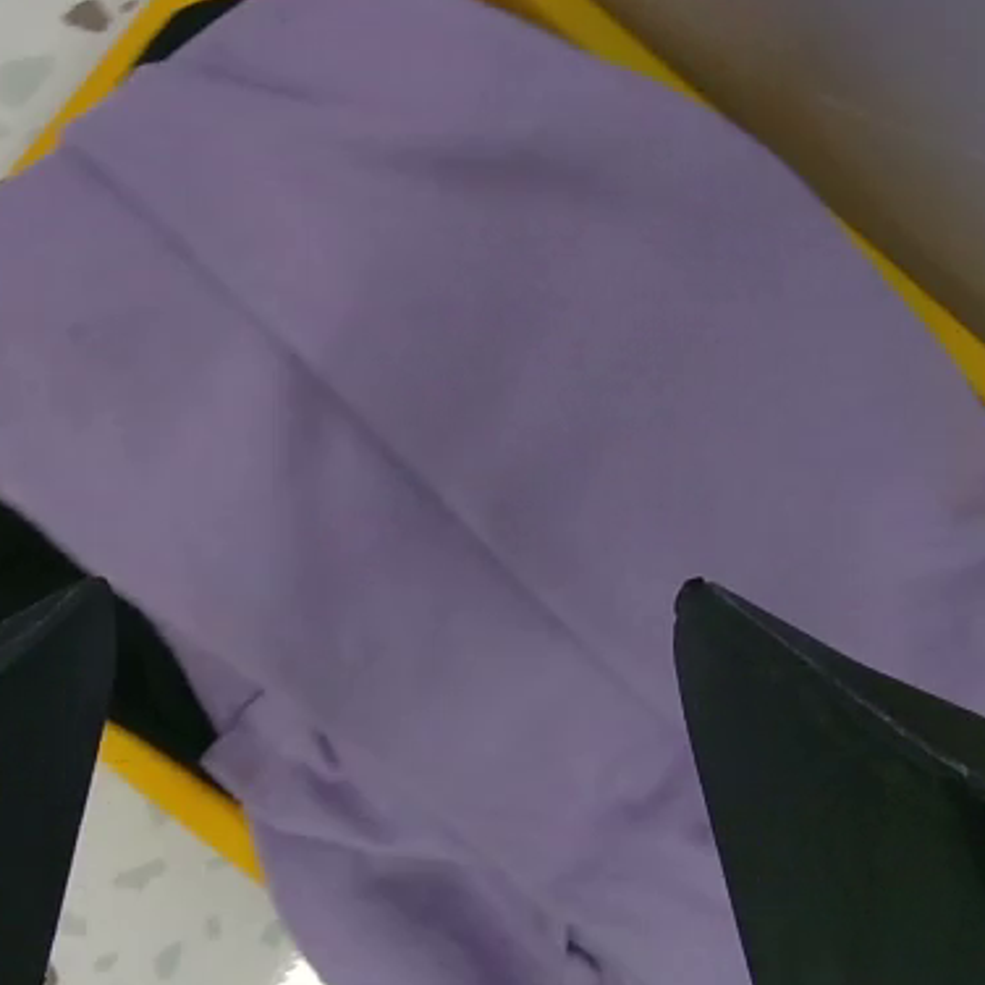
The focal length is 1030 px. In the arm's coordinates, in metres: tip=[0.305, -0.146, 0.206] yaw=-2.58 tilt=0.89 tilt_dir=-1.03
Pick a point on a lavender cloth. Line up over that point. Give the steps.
Lavender cloth: pixel (417, 339)
Going straight down, the gripper lands at: (385, 572)
Offset right in the picture ≈ 0.006 m
Offset up in the picture ≈ 0.048 m
Picture right, in the arm's axes = (cos(yaw), sin(yaw)) = (cos(-2.58), sin(-2.58)) = (-0.846, -0.533)
Picture up, in the arm's axes = (-sin(yaw), cos(yaw)) = (0.533, -0.846)
Move = offset right × picture right + offset up × picture up = 0.006 × (-0.846, -0.533) + 0.048 × (0.533, -0.846) = (0.021, -0.044) m
New position = tip + move = (0.305, -0.146) + (0.021, -0.044) = (0.326, -0.190) m
Length of the move = √(0.021² + (-0.044)²) = 0.049 m
Lined up to begin with (within 0.02 m)? 0.049 ≥ 0.02, so no
